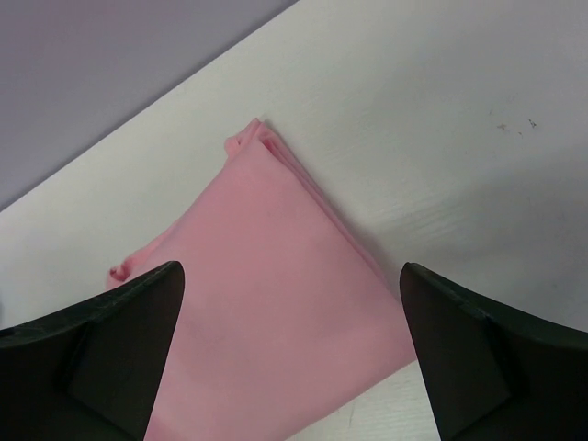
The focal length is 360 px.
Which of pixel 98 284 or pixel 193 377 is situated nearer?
pixel 193 377

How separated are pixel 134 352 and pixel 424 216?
20.0 centimetres

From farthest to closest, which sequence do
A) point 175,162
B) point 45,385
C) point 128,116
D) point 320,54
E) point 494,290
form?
point 128,116 > point 175,162 > point 320,54 > point 494,290 > point 45,385

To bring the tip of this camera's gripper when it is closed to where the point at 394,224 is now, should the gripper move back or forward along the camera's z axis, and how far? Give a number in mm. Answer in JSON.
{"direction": "forward", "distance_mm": 104}

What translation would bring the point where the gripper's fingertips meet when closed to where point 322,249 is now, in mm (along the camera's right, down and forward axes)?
(26, 4, 125)

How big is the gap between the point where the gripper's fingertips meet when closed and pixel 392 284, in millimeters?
129

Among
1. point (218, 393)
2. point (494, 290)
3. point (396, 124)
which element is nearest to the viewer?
point (494, 290)

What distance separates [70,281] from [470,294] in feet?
1.39

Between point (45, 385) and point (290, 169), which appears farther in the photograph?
point (290, 169)

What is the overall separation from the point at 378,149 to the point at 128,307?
206 millimetres

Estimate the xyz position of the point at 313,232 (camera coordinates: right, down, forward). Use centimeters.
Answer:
(1.7, 1.0, 27.7)

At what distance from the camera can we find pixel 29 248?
43.5cm

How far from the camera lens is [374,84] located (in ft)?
0.86

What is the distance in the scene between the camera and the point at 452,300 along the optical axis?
98 mm

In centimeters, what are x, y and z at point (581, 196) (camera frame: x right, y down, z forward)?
(16.9, -1.4, 20.9)

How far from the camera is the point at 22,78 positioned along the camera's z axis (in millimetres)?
280

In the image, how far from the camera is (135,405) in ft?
0.35

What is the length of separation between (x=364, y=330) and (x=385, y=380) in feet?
0.12

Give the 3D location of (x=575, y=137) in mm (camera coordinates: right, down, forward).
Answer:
(167, -48, 211)

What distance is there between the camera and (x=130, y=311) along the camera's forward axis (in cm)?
10.3

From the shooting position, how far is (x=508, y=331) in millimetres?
75

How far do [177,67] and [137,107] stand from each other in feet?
0.22

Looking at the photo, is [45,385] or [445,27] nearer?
[45,385]

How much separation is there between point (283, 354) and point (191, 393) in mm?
100

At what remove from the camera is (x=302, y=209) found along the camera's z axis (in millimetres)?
281

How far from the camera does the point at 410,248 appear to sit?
249 millimetres

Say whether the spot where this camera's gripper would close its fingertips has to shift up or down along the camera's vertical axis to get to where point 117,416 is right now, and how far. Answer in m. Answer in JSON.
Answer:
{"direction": "down", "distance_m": 0.034}
